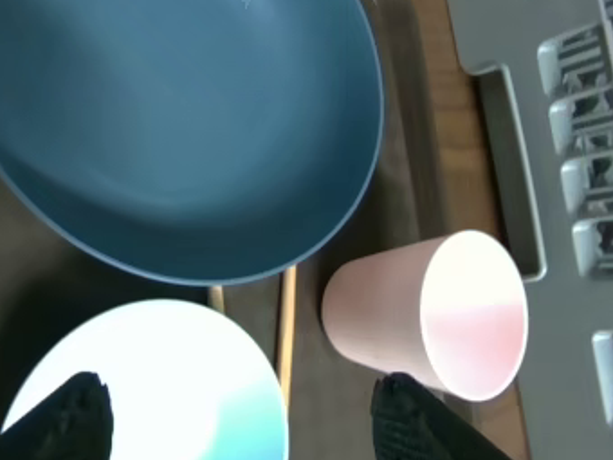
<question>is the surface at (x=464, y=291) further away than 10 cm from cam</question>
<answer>Yes</answer>
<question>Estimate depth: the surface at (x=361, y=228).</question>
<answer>36.1 cm</answer>
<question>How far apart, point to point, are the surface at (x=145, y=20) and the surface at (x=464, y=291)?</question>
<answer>20.8 cm</answer>
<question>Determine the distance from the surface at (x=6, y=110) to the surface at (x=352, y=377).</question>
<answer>23.2 cm</answer>
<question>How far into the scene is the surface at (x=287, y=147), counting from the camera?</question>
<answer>30.9 cm</answer>
